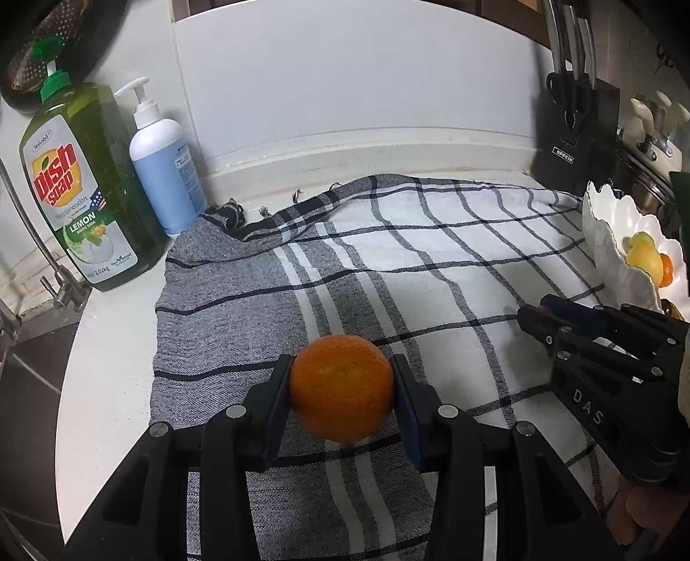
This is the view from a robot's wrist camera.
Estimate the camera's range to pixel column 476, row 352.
Roughly 162 mm from the viewpoint.
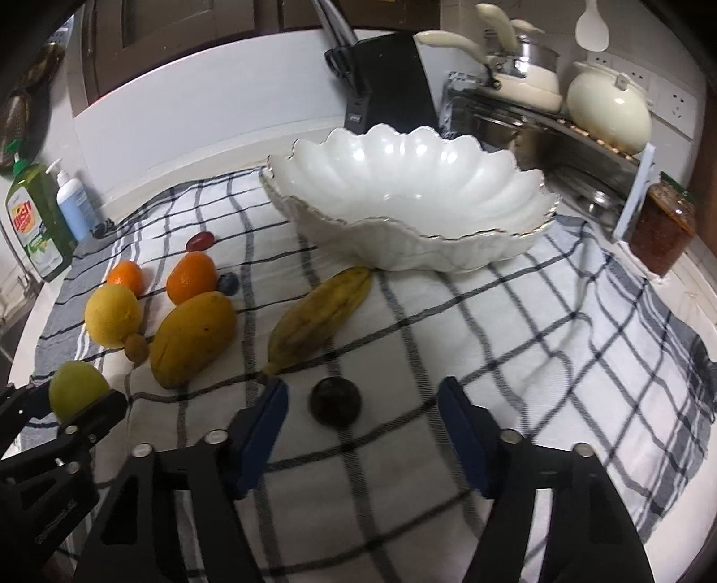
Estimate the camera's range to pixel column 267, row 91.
Roughly 353 mm from the viewpoint.
